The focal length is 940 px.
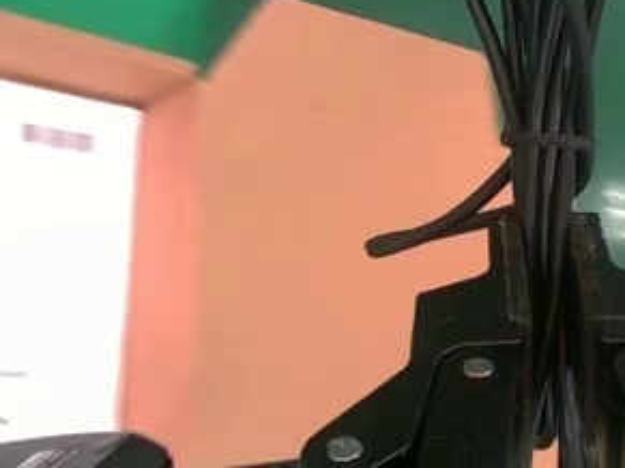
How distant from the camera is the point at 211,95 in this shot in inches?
18.22

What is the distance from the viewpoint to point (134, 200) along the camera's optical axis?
0.486 metres

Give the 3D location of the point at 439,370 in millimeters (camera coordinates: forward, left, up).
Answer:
(114, -16, -17)

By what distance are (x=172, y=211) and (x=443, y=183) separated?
161mm

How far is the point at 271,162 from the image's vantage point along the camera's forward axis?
1.559ft

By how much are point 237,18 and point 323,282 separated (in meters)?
0.158

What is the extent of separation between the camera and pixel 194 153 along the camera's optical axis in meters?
0.458

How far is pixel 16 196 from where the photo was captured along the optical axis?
1.478ft

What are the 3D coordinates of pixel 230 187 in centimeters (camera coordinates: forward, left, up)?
(46.3, 3.6, 2.2)

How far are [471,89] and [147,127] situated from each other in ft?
0.633

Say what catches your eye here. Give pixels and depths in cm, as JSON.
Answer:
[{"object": "box", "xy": [278, 164], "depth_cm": 47.7}]

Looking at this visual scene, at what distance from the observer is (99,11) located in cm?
48.5

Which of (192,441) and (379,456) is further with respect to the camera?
(192,441)

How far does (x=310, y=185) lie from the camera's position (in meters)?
0.486

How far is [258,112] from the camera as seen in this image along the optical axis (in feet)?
1.553

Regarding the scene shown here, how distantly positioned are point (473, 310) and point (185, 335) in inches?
12.93
